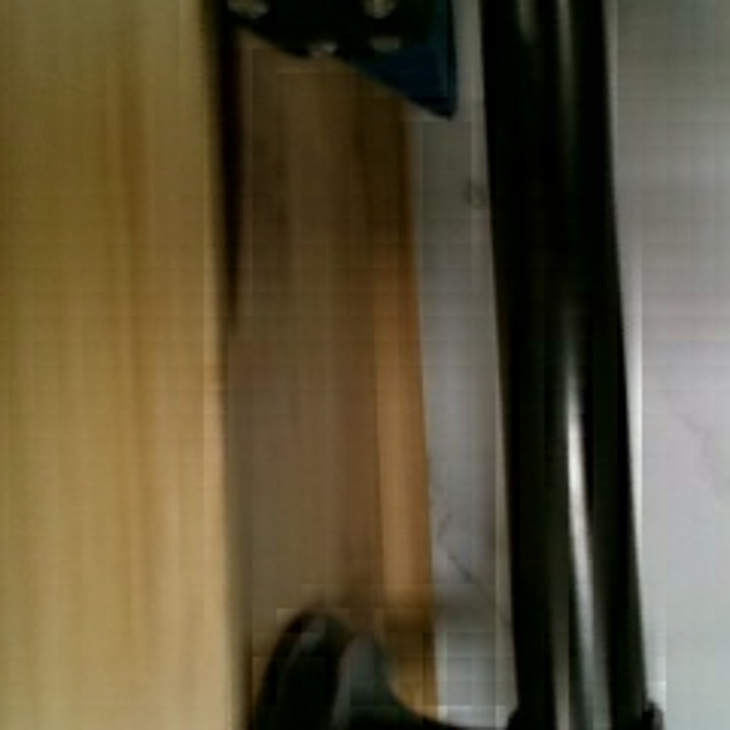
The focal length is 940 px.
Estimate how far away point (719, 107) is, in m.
0.24
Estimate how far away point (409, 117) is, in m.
0.25
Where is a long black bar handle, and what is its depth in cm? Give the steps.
Location: (576, 591)
Endpoints: (502, 367), (621, 362)
Size in the image = sqrt((621 - 502)^2 + (367 - 362)^2) = 119 px
Actual size ≈ 1.9 cm
Distance = focal length * actual size / size in the image = 940 * 1.9 / 119 = 15.0 cm
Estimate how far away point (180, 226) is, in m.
0.12
